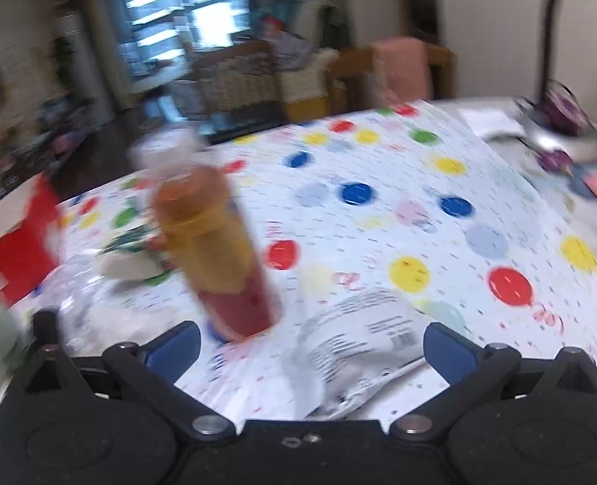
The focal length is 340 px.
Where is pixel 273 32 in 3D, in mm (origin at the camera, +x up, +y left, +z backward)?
(1852, 243, -2656)

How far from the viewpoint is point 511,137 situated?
44.1 cm

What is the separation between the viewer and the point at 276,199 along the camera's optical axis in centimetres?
43.3

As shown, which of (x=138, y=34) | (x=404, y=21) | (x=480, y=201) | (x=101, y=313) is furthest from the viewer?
(x=138, y=34)

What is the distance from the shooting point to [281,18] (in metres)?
2.726

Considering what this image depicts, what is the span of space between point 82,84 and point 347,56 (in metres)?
4.145

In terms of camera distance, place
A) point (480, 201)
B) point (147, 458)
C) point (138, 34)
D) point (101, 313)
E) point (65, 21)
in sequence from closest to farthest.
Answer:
1. point (147, 458)
2. point (101, 313)
3. point (480, 201)
4. point (65, 21)
5. point (138, 34)

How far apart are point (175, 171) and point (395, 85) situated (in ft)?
3.063

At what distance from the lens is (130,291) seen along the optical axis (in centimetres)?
36.1

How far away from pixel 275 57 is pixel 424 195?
146.7cm

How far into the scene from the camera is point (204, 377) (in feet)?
0.867

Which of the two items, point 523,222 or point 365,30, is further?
point 365,30

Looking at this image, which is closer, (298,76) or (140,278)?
(140,278)

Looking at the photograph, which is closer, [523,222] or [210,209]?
[210,209]

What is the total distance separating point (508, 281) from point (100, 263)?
16.07 inches

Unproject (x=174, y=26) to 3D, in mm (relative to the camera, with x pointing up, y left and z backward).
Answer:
(2864, 1681, -3746)

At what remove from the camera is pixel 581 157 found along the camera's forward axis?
0.356m

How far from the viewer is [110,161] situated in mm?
2814

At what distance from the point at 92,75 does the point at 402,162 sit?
4.689 meters

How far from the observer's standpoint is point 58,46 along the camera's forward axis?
2.950 metres

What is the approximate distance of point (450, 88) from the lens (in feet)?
3.084

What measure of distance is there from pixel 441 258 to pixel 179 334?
26.5cm

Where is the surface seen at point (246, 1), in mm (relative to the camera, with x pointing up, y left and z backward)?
(3174, 725, -3722)
